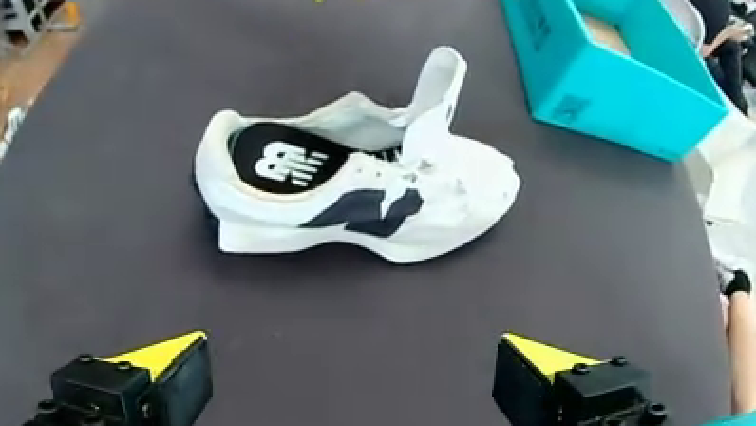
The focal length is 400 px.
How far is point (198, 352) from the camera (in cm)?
9.7
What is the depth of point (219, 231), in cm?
33.3
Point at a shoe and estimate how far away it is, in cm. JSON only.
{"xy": [356, 175], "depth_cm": 27.2}
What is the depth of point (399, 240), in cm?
33.3
